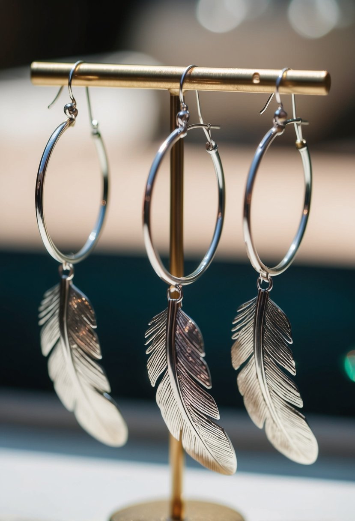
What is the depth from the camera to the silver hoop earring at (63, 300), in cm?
54.6
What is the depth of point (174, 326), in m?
0.518
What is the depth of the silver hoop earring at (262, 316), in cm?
51.9
